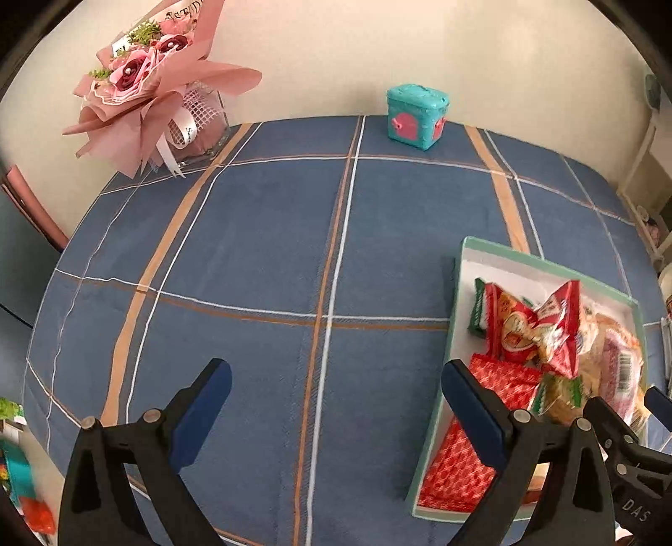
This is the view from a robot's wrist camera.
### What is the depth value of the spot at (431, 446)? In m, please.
0.137

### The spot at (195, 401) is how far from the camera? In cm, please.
7.3

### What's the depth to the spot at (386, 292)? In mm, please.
225

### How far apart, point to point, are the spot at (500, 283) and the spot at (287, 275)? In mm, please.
207

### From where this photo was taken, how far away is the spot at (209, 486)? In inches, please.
5.9

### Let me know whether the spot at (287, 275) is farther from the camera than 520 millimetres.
no

